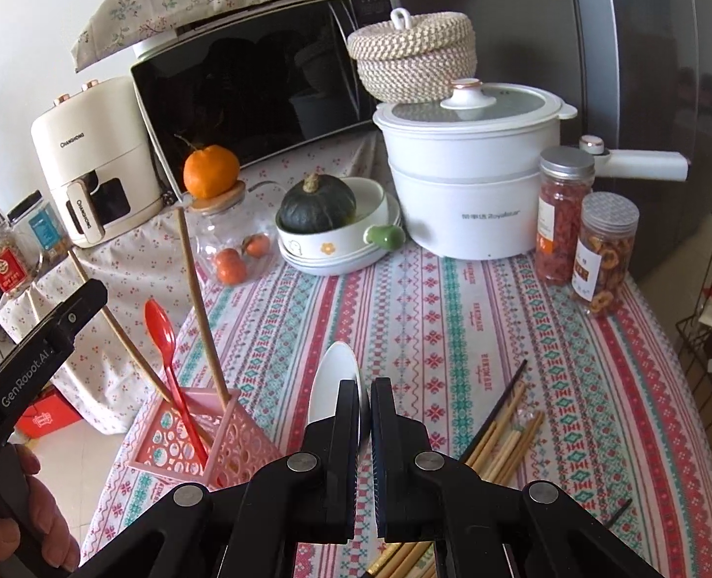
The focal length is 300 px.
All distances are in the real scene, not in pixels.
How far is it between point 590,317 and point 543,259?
3.38 inches

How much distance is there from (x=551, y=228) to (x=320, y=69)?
0.462m

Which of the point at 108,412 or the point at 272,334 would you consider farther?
the point at 108,412

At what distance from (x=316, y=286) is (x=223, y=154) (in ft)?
0.749

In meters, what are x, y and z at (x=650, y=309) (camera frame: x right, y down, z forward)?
(0.334, 0.023, 0.309)

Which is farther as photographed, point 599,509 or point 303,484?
point 599,509

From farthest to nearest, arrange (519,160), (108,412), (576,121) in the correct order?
(108,412)
(576,121)
(519,160)

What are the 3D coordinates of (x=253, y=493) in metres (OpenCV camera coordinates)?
(-0.021, 0.042, 0.064)

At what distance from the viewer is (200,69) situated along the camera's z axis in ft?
1.493

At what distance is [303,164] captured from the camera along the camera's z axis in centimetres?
65.3

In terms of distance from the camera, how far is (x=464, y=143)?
32.7 centimetres

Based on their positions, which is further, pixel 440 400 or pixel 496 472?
pixel 440 400

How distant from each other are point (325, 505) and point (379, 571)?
20.7 cm

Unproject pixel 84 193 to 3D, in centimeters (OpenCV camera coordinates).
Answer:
(-46.3, -16.2, 47.0)

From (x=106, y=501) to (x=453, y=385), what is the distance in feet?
1.289

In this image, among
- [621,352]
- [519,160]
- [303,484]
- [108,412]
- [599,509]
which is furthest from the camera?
[108,412]

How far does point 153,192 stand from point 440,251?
1.807 feet

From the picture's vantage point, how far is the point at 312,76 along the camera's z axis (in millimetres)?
544

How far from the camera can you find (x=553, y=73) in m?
0.473

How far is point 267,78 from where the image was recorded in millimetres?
515

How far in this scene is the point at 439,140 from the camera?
13.32 inches

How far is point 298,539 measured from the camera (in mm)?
62

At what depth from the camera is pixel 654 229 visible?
2.001 feet
